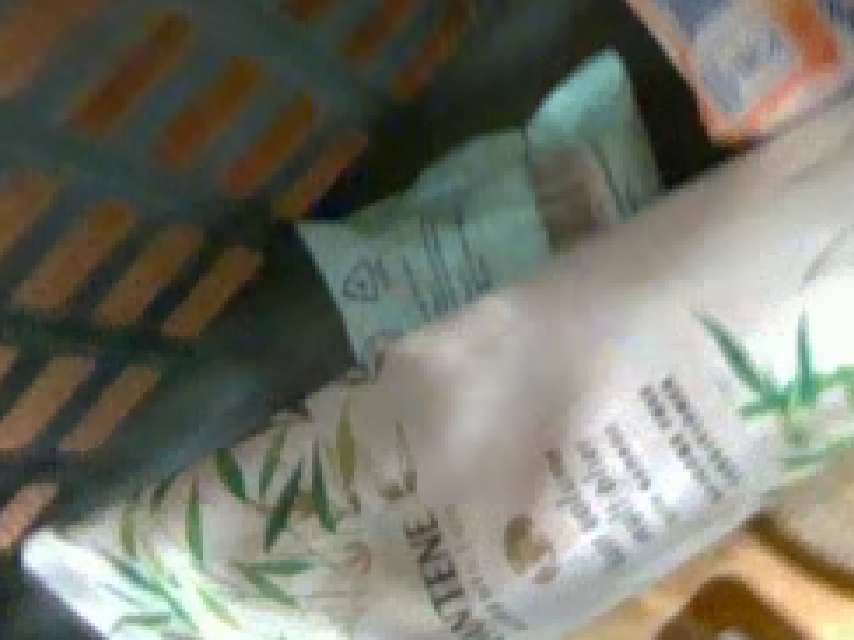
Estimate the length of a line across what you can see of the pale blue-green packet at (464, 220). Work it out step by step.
Actual size ≈ 7.5 cm
Endpoints: (329, 297), (637, 122)
Size in the image = sqrt((637 - 329)^2 + (297 - 122)^2) = 354 px
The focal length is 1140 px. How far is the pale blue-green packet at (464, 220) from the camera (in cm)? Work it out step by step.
Distance = focal length * actual size / size in the image = 1140 * 7.5 / 354 = 24.2 cm
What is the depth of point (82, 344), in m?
0.22
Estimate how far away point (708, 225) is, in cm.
19.0
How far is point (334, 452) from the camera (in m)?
0.19
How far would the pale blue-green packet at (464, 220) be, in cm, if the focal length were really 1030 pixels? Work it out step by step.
Distance = focal length * actual size / size in the image = 1030 * 7.5 / 354 = 21.8 cm
